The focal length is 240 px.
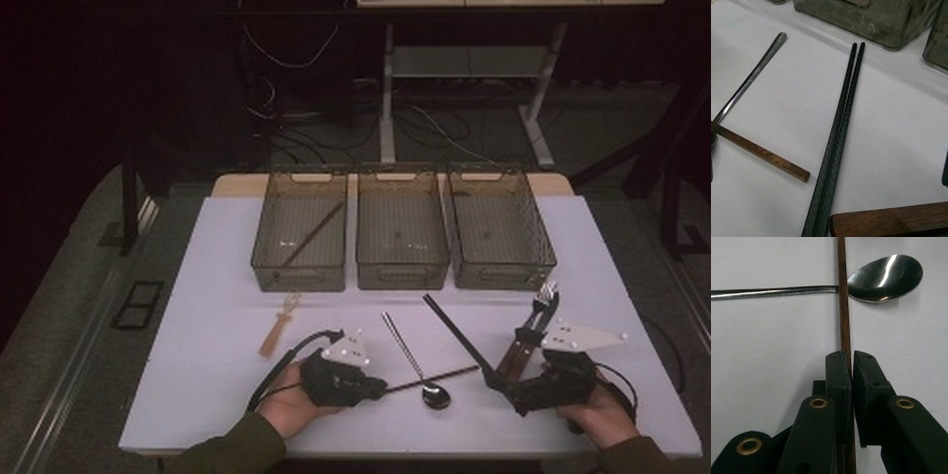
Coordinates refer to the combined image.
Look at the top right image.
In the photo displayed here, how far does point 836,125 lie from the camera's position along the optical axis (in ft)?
0.57

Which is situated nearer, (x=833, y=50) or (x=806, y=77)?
(x=806, y=77)

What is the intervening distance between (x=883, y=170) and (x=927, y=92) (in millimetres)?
79

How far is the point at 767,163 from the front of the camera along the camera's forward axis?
0.506 feet

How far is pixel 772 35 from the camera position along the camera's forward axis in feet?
0.85

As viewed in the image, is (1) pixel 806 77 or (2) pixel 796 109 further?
(1) pixel 806 77

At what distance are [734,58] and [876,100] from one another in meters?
0.14

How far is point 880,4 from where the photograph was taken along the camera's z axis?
0.21m

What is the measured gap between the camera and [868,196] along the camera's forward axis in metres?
0.14

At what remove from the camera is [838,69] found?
21.6 cm

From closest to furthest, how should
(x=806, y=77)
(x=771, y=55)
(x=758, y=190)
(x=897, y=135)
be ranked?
(x=758, y=190) → (x=897, y=135) → (x=806, y=77) → (x=771, y=55)

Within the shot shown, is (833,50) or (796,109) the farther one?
(833,50)

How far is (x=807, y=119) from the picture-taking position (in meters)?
0.18

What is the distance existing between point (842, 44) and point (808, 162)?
0.441ft

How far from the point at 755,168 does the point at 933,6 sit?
0.21m

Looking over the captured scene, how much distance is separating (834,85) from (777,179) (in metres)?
0.09

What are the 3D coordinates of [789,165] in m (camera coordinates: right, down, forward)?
(-0.025, 0.029, 0.149)

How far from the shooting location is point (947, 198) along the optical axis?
0.14 meters

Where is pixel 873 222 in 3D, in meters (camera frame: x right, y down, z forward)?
(0.021, 0.051, 0.121)

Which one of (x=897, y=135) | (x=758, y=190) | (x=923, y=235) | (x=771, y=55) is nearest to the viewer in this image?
(x=923, y=235)

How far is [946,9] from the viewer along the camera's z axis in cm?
18.2

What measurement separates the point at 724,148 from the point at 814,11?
0.613 feet

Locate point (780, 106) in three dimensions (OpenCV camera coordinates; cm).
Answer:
(-3.9, -1.0, 18.8)
